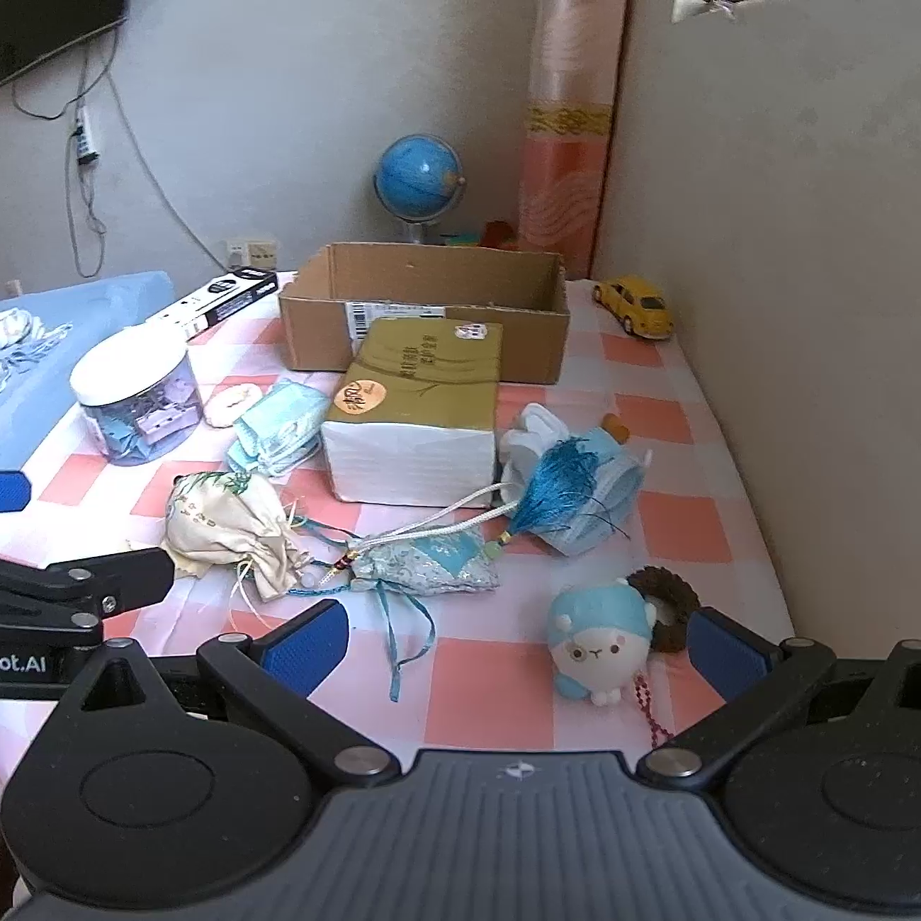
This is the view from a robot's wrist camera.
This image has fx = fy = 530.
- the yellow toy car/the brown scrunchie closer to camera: the brown scrunchie
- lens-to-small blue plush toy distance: 20.8 centimeters
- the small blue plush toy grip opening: 4.3 centimeters
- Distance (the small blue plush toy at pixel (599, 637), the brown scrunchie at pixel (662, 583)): 6.9 centimeters
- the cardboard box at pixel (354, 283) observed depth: 48.1 centimeters
